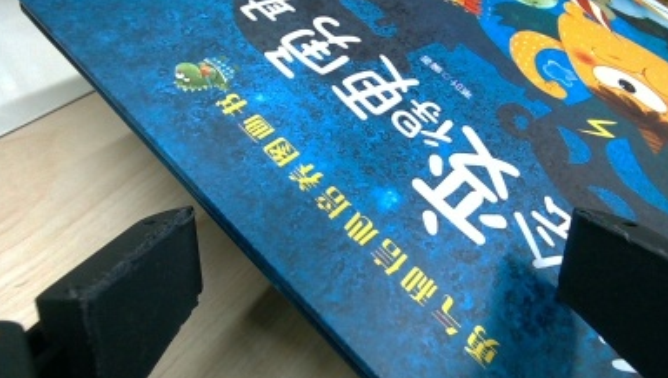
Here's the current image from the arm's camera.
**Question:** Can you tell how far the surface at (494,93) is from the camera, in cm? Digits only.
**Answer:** 13.4

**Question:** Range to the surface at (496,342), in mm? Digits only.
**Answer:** 79

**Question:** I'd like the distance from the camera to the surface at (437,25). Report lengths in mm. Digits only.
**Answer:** 154

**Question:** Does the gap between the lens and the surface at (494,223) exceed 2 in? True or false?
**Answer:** True.

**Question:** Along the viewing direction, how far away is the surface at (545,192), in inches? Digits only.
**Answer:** 4.2

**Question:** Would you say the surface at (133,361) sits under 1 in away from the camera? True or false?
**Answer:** False.

